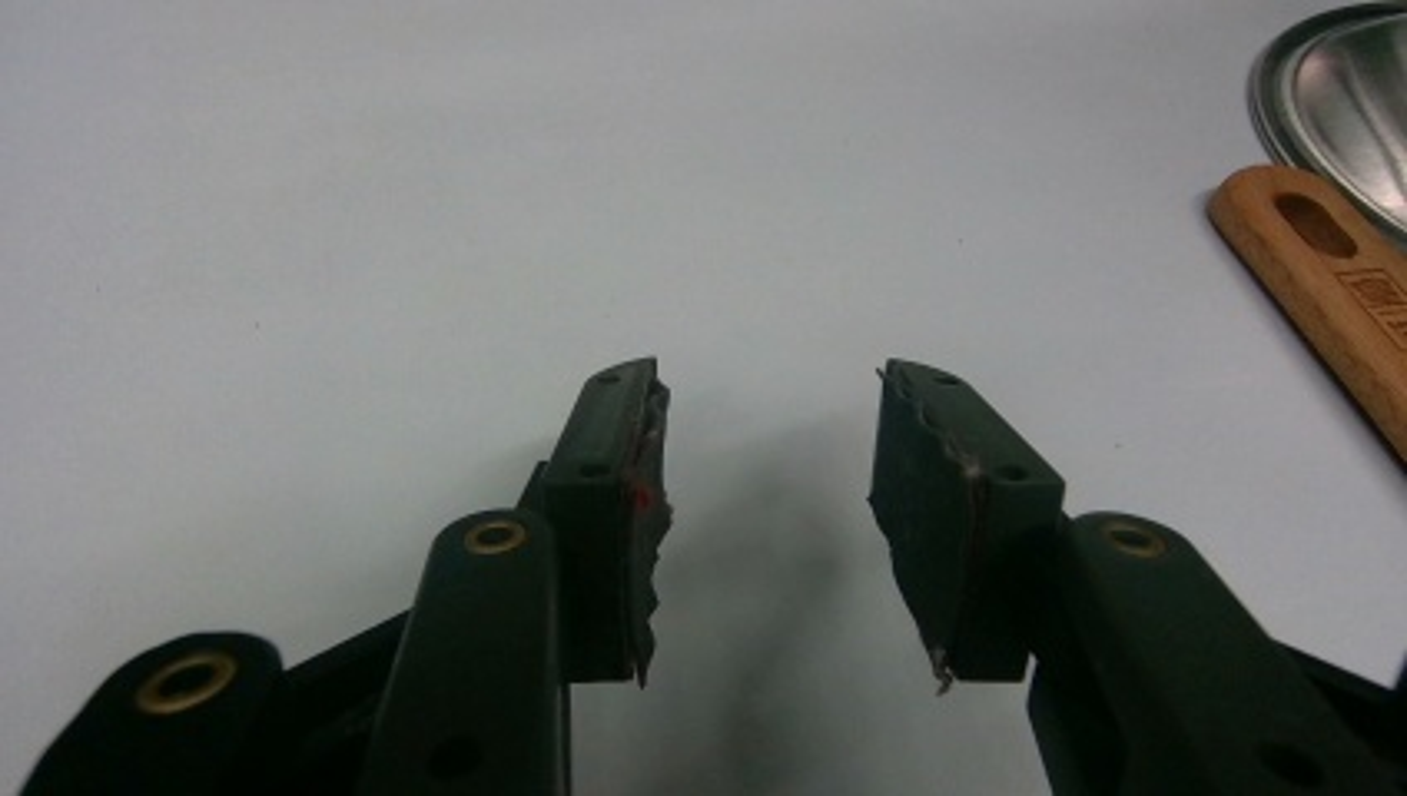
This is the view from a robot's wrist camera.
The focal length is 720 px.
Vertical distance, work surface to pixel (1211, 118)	0 millimetres.
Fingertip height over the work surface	20 millimetres.
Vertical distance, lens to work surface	114 millimetres.
